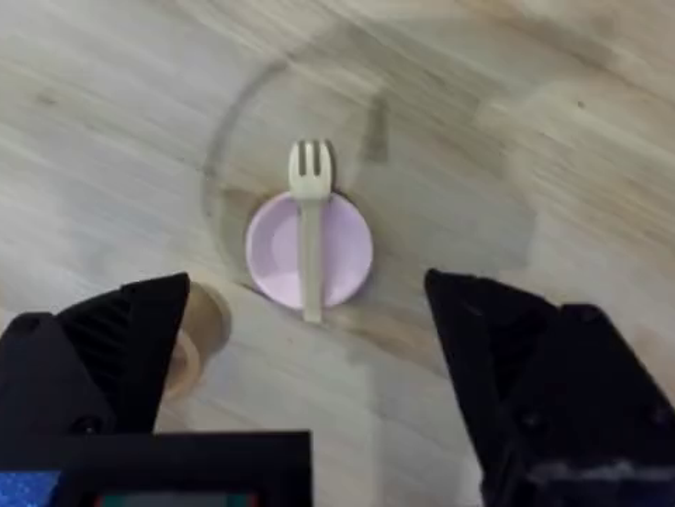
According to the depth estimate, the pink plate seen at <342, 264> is 33 cm from the camera.
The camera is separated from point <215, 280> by 34 cm.
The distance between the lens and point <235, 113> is 31 cm.
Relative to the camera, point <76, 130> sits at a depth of 31 cm.
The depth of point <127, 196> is 32 cm.
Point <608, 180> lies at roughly 32 cm from the camera.
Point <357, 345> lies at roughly 35 cm from the camera.
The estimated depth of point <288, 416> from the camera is 37 cm.
